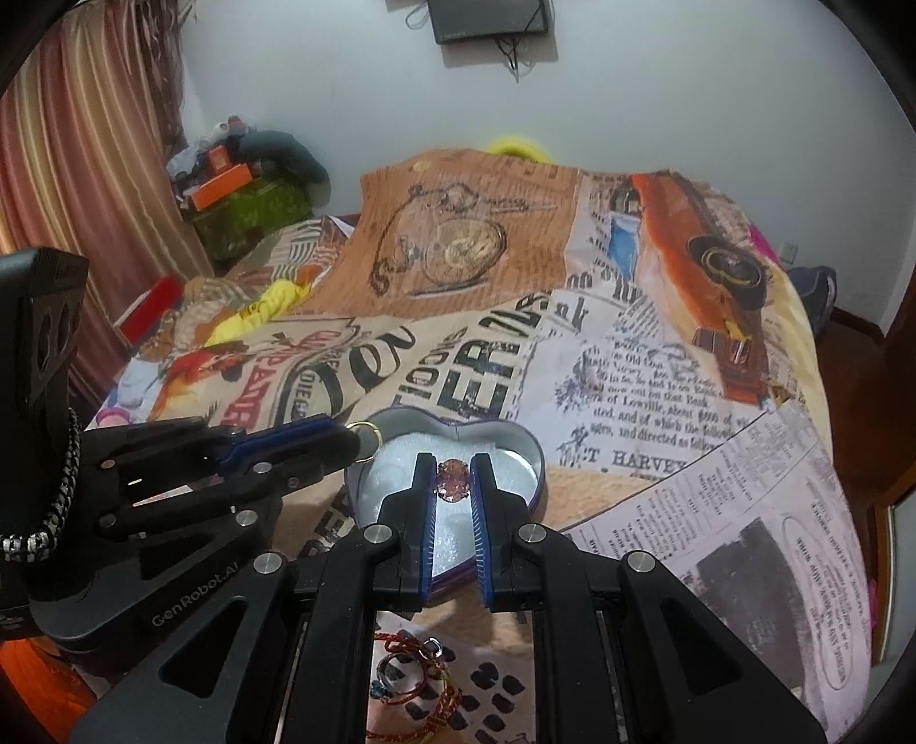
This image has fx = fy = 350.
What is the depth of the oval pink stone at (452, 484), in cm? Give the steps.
True span ≈ 1.6 cm
Edges: (452, 458), (452, 502)
Span in the image = 502 - 458 = 44 px
Depth = focal length * true span / span in the image = 350 * 1.6 / 44 = 12.7 cm
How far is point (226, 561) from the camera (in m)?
0.070
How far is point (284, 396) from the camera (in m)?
0.270
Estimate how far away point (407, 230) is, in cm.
51.5
